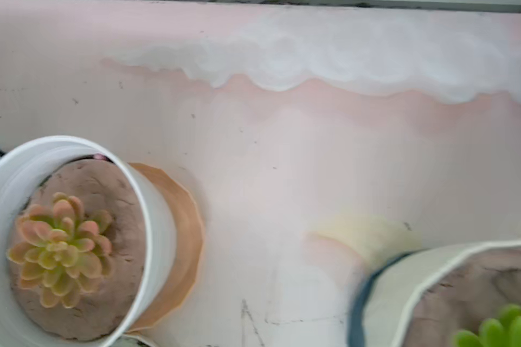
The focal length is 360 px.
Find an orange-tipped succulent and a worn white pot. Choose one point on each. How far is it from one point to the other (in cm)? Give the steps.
Orange-tipped succulent: pixel (63, 257), depth ≈ 22.3 cm
Worn white pot: pixel (12, 180), depth ≈ 24.5 cm
Offset across the image ≈ 6.2 cm
Depth offset = 24.5 - 22.3 = 2.2 cm
Distance = √(offset across the image² + depth offset²) = √(6.2² + 2.2²) = 6.6 cm
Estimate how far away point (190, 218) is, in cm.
32.7
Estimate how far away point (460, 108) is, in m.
0.325
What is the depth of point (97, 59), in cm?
36.9
